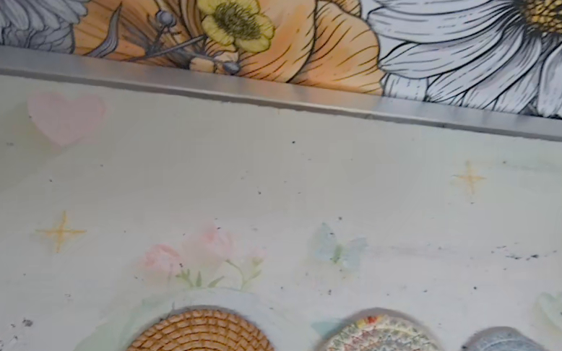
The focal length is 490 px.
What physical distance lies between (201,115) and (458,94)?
0.249 metres

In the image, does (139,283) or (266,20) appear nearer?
(139,283)

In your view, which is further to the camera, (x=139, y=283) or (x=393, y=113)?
(x=393, y=113)

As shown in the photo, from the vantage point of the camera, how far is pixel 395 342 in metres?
0.346

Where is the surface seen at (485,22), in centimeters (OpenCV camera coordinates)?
(17.8, -12.4, 41.8)

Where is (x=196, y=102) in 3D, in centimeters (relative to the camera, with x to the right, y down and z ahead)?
(-6.5, -5.3, 45.7)

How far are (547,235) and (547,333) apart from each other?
0.296 ft

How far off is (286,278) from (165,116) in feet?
0.536

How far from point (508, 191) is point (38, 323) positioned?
381 mm

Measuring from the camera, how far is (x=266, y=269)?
1.250 feet

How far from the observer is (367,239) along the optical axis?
1.302ft

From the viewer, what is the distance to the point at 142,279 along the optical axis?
37.3 centimetres

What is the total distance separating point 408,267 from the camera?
38.5 centimetres

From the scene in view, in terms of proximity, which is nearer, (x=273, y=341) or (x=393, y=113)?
(x=273, y=341)

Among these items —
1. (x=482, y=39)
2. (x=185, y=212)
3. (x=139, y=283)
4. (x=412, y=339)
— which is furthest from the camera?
(x=482, y=39)

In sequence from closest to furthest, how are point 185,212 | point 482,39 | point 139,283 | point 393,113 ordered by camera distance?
1. point 139,283
2. point 185,212
3. point 482,39
4. point 393,113

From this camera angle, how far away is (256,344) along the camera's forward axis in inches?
13.62

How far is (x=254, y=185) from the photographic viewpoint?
16.45 inches

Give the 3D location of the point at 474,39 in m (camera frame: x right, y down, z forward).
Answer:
(0.175, -0.115, 0.434)

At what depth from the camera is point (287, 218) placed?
40.4 centimetres

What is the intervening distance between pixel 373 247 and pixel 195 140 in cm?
16.6

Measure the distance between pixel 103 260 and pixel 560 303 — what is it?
14.29 inches

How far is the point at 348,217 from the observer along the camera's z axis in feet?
1.335
